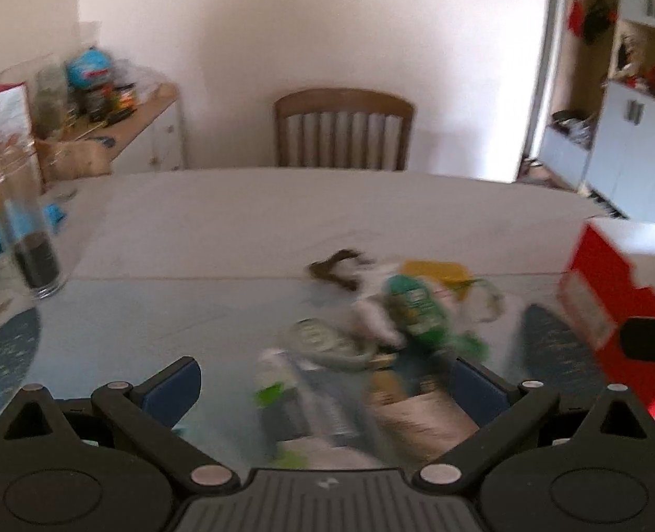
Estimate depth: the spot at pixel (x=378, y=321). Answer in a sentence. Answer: The spot at pixel (x=378, y=321) sits about 34.5 cm away.
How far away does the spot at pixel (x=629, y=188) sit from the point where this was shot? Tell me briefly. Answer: About 191.8 cm.
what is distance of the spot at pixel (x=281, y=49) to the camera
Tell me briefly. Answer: 112.3 cm from the camera.
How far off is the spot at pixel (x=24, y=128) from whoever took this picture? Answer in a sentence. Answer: That's 50.8 cm.
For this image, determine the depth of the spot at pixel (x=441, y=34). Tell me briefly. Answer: Close to 112.2 cm.
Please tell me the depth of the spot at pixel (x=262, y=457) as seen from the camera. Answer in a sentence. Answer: It's about 26.6 cm away.
